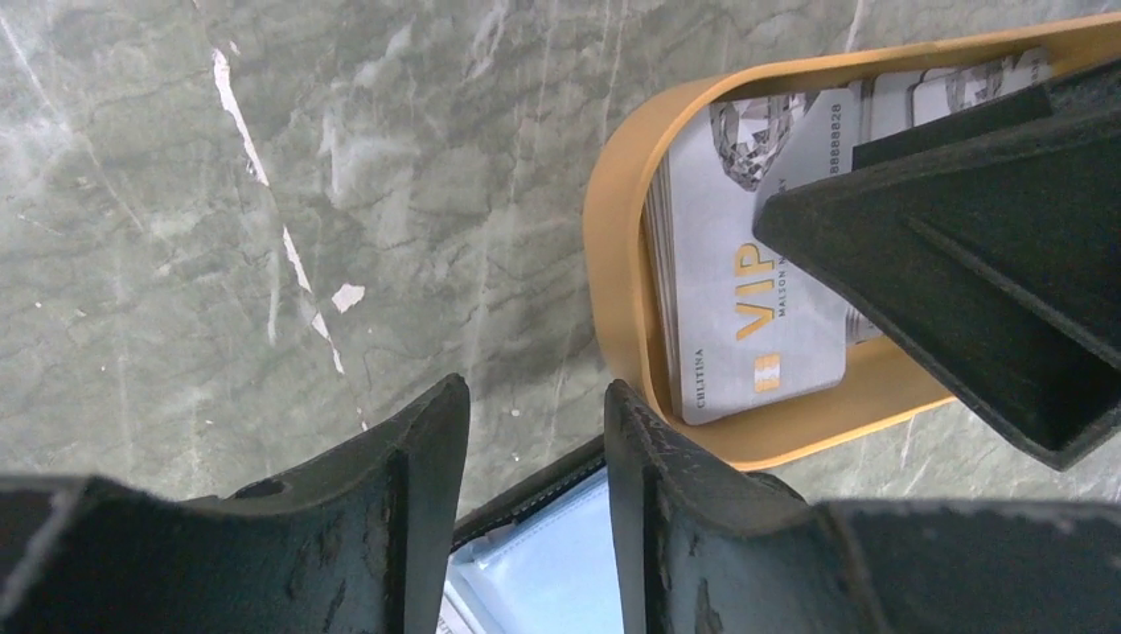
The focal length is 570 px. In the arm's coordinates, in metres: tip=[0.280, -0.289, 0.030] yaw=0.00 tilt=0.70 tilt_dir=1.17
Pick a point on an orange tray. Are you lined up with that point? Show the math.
Orange tray: pixel (756, 439)
Going straight down, the gripper lands at: (513, 359)
Gap right in the picture ≈ 0.061 m
Gap up in the picture ≈ -0.018 m
Picture right, in the arm's axes = (cos(yaw), sin(yaw)) = (cos(0.00), sin(0.00)) = (1.000, 0.000)
Picture up, in the arm's axes = (-sin(yaw), cos(yaw)) = (0.000, 1.000)
Move = gap right × picture right + gap up × picture up = 0.061 × (1.000, 0.000) + (-0.018) × (0.000, 1.000) = (0.061, -0.018) m
Target = tip + move = (0.280, -0.289) + (0.061, -0.018) = (0.341, -0.307) m
Length of the move = √(0.061² + (-0.018)²) = 0.064 m
Lined up (within 0.02 m)? 0.064 ≥ 0.02, so no
